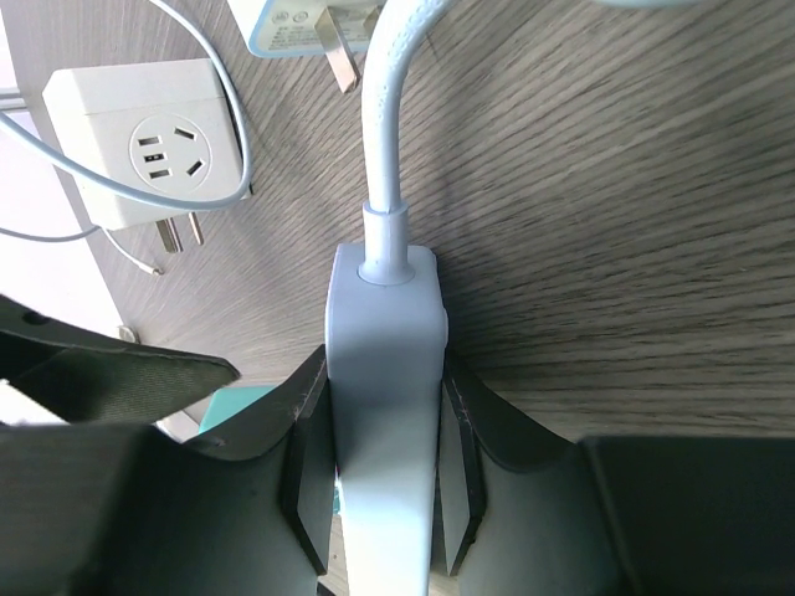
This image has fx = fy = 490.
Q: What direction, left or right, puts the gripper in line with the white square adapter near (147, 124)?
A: left
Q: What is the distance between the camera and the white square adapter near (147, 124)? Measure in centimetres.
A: around 18.5 centimeters
